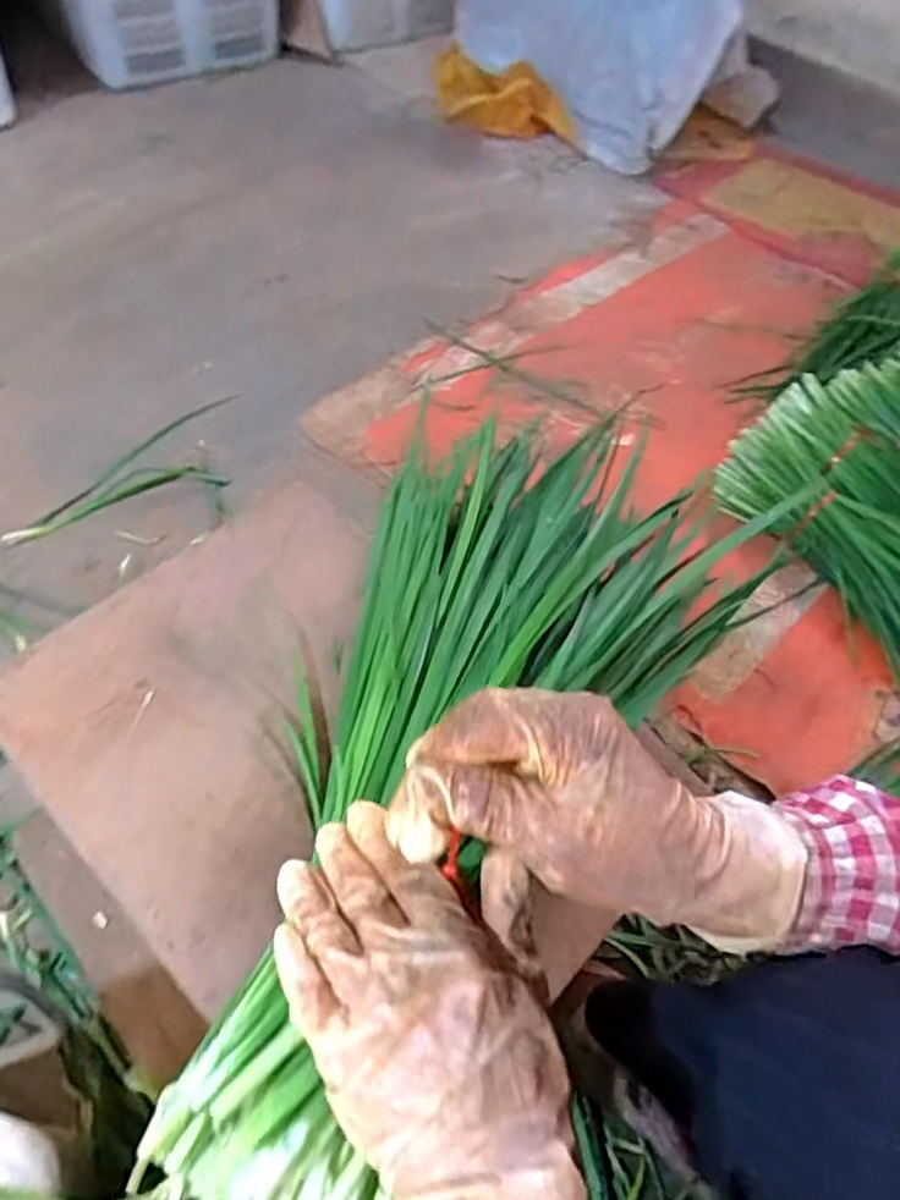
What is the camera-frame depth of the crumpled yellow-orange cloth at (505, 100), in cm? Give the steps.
Opposite edges: (433, 80), (572, 119)
Actual size parallel to the image plane ≈ 28.8 cm
Apparent size = √((572 - 433)² + (119 - 80)²) = 144 px
Focal length ≈ 750 px
Distance = focal length · actual size / apparent size = 750 · 28.8 / 144 = 150.0 cm
